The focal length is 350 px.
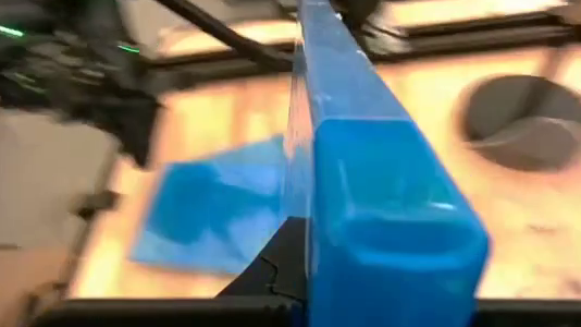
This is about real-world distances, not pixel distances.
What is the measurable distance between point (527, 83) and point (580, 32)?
0.619ft

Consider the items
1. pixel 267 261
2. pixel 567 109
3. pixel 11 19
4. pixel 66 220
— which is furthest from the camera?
pixel 66 220

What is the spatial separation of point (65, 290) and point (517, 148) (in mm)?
550

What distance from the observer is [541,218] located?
1.254 ft

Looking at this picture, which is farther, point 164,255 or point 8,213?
point 8,213

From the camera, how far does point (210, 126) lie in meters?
0.529

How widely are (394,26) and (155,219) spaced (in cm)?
48.0

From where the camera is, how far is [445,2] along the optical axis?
64.8 centimetres

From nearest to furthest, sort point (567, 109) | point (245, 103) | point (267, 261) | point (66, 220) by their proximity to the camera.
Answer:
point (267, 261) → point (567, 109) → point (245, 103) → point (66, 220)

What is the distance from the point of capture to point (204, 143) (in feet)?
1.668

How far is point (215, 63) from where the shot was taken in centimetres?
60.1

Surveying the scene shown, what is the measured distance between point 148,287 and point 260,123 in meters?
0.266

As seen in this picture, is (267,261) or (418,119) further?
(418,119)

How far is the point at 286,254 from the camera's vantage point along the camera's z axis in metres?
0.075

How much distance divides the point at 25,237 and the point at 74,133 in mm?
634

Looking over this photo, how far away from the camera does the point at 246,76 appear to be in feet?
1.950

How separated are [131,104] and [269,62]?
0.257 meters

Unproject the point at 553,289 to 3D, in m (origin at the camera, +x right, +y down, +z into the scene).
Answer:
(0.248, 0.119, 0.336)

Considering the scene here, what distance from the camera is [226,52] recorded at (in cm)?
61.1

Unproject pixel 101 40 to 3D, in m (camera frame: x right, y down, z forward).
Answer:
(-0.196, -0.127, 0.357)

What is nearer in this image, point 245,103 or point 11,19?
point 11,19

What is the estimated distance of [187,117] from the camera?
55.0cm

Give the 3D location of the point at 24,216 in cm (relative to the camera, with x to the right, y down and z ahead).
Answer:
(-121.8, 24.1, 155.6)
